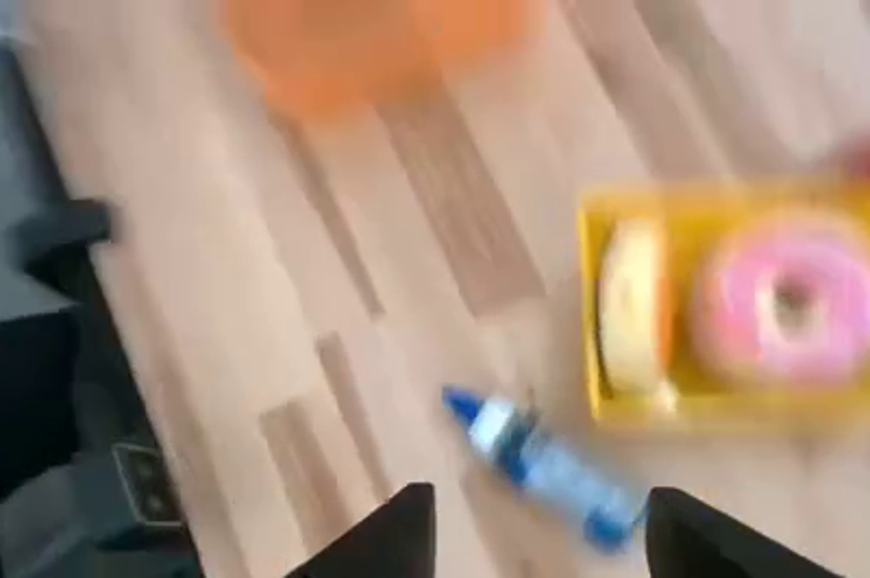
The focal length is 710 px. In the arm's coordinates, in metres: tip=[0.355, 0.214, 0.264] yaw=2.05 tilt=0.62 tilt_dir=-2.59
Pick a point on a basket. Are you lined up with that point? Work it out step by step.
Basket: at (751, 305)
Spot straight below the gripper: (523, 560)
Gap right in the image: about 0.109 m
Gap up in the image: about 0.116 m
Image right, in the arm's axes = (cos(yaw), sin(yaw)) = (cos(2.05), sin(2.05)) = (-0.461, 0.887)
Image up, in the arm's axes = (-sin(yaw), cos(yaw)) = (-0.887, -0.461)
Move = gap right * image right + gap up * image up = 0.109 * (-0.461, 0.887) + 0.116 * (-0.887, -0.461) = (-0.153, 0.043) m
Target = tip + move = (0.355, 0.214) + (-0.153, 0.043) = (0.202, 0.257) m
Length of the move = sqrt((-0.153)^2 + 0.043^2) = 0.159 m
Lined up (within 0.02 m)? 0.159 >= 0.02, so no
